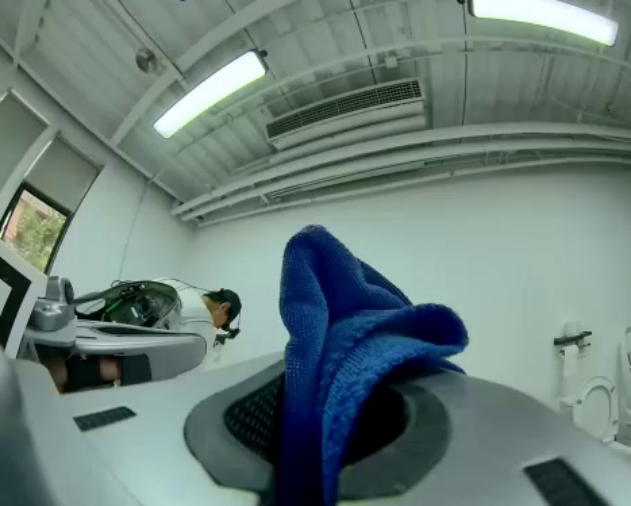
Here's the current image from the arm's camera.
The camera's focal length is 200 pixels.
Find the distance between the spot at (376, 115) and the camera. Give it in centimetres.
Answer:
around 143.5 cm
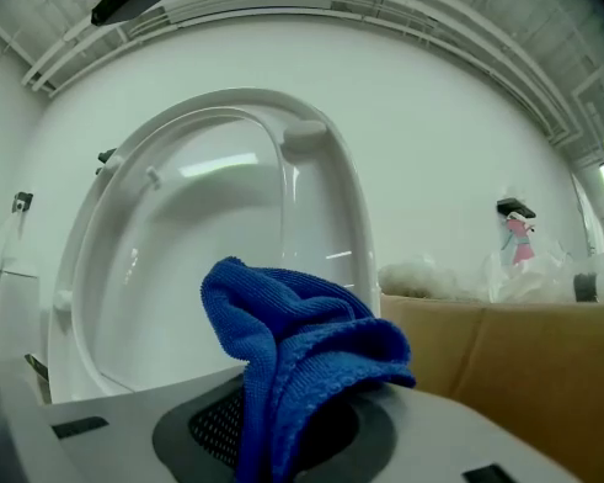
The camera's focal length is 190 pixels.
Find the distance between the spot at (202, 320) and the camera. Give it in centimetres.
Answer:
around 17.4 cm
